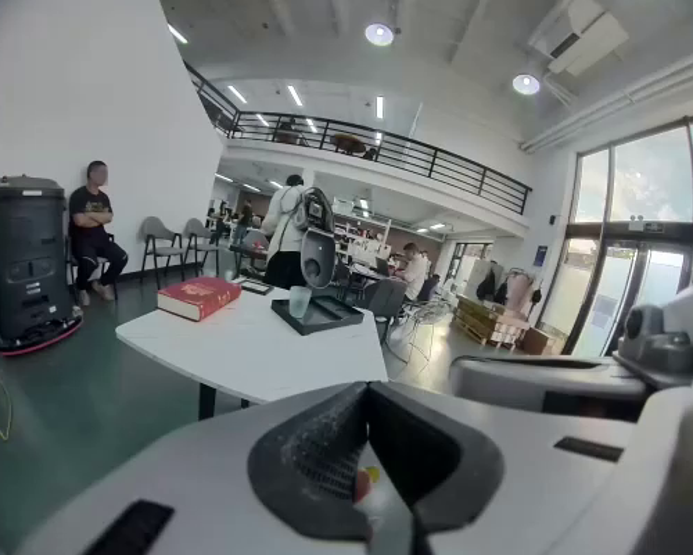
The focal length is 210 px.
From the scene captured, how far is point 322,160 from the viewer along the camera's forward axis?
4198 millimetres

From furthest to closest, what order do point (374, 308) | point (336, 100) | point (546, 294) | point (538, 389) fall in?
point (336, 100) > point (546, 294) > point (374, 308) > point (538, 389)

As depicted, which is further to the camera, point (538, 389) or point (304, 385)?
point (304, 385)

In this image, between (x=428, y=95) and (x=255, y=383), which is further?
(x=428, y=95)

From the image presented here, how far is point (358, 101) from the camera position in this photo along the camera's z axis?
15.131 feet

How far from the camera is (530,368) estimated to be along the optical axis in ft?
0.253

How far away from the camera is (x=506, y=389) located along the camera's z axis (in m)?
0.077

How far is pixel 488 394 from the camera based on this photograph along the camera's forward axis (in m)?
0.085

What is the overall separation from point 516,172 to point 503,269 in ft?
8.143

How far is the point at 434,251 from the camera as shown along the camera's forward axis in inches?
233.47

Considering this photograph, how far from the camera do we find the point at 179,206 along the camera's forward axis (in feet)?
7.962

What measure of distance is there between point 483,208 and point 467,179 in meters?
0.769

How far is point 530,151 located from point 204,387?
7024 millimetres

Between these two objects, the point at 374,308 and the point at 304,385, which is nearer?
the point at 304,385

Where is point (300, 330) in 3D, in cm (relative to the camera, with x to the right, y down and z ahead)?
(-14.7, 16.7, 64.0)

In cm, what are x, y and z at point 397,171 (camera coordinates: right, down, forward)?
(103.4, -222.7, 402.8)

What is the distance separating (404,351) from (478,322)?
201.4cm

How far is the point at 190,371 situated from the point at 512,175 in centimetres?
625.6

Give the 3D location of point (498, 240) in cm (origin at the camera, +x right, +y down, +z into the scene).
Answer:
(411.9, -103.0, 486.2)

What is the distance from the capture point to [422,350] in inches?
96.55

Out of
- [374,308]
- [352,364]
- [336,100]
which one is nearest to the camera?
[352,364]

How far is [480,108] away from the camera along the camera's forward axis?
3642 mm

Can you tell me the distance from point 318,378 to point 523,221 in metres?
5.612
